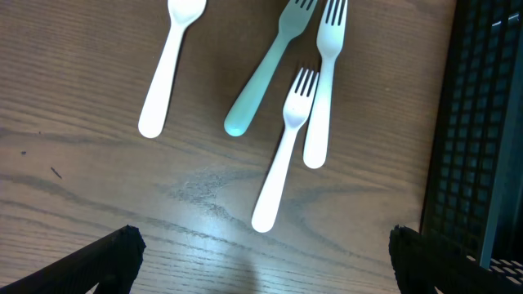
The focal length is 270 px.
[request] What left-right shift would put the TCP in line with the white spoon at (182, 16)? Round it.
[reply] 3 inches left
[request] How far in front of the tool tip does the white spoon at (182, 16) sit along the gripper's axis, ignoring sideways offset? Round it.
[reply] around 8 inches
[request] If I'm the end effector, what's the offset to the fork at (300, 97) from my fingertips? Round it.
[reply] 1 inch right, then 0 inches up, then 7 inches forward
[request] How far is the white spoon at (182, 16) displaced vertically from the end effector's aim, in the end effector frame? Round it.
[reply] 3 inches up
